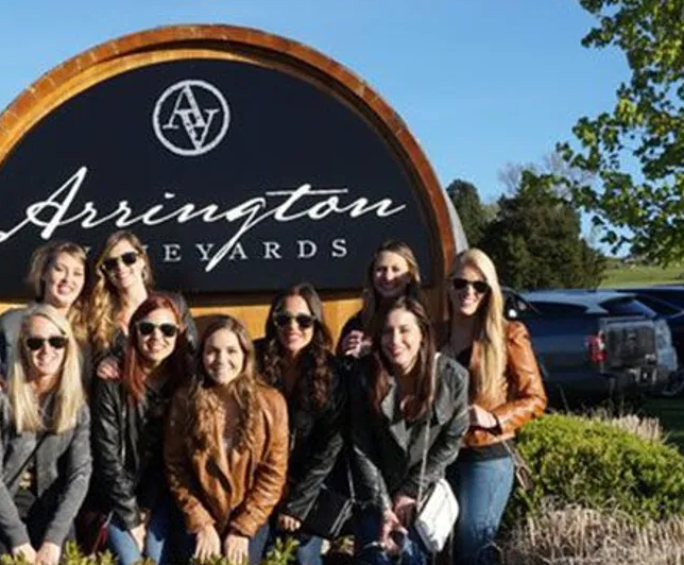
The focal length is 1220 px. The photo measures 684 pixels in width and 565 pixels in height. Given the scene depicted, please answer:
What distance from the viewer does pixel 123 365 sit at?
4.96 m

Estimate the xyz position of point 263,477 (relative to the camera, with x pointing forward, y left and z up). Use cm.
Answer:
(475, 31, -76)

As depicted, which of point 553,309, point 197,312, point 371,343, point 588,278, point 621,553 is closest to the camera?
point 621,553

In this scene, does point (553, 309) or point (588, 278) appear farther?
point (588, 278)

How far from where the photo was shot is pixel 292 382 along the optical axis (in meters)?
5.06

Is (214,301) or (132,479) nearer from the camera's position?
(132,479)

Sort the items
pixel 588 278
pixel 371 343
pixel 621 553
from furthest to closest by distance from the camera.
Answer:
pixel 588 278, pixel 371 343, pixel 621 553

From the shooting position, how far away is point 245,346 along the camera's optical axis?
479 centimetres

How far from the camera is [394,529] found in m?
4.80

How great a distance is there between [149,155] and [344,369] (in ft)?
9.37

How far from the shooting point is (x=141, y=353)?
4.95m

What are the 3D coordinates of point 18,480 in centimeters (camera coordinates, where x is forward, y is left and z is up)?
(467, 126, -77)

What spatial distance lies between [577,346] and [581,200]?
393cm

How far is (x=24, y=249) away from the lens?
7.26m

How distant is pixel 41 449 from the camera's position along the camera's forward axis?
4.68 m

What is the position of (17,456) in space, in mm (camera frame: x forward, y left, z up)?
(4656, 1254, -670)

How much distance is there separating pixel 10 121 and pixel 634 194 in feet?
22.1

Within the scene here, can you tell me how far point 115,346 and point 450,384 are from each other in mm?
1449

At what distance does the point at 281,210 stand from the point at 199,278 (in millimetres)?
645

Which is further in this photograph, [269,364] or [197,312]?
[197,312]

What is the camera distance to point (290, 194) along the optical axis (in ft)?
24.2

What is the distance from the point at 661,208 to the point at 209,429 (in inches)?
324

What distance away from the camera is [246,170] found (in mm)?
7396
